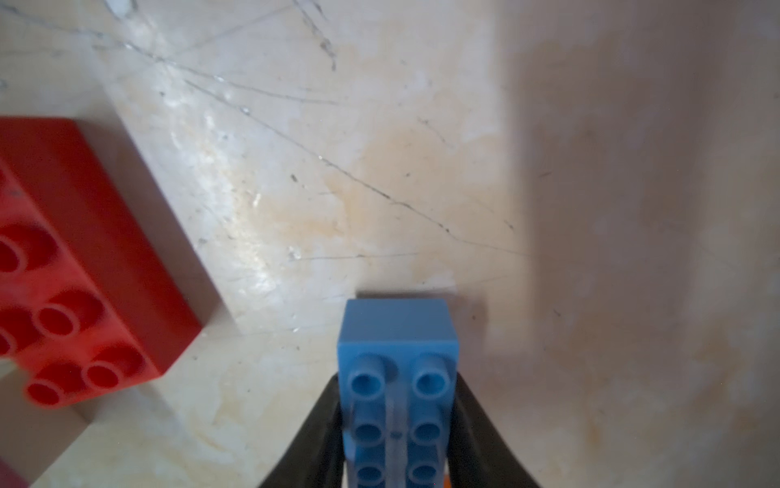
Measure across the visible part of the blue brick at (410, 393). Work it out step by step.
Real size ~ 3.2 cm
Edge pixels: (340, 393), (453, 393)
Size in the image = 453 - 340 = 113 px
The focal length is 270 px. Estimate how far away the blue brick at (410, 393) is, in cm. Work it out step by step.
Distance = focal length * real size / size in the image = 270 * 3.2 / 113 = 7.6 cm
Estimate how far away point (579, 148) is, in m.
0.08
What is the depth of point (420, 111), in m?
0.07
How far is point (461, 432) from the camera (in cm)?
7.5
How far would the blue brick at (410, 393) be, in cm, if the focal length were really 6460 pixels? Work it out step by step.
Distance = focal length * real size / size in the image = 6460 * 3.2 / 113 = 182.9 cm
